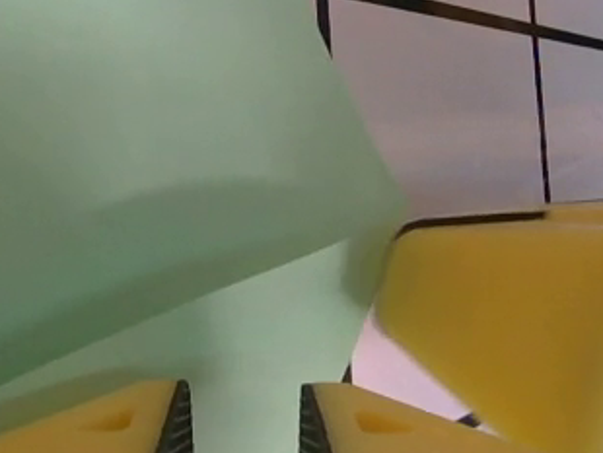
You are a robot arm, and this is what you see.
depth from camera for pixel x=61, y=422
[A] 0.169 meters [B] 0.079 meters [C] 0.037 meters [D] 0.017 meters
B
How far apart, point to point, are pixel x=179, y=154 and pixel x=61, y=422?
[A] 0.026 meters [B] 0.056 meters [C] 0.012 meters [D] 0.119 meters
B
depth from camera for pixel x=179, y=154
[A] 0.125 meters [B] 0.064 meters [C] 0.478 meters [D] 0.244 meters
A
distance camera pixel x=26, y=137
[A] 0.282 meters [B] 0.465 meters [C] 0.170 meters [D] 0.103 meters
D
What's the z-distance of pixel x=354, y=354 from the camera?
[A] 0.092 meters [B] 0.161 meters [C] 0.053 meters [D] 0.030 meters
B
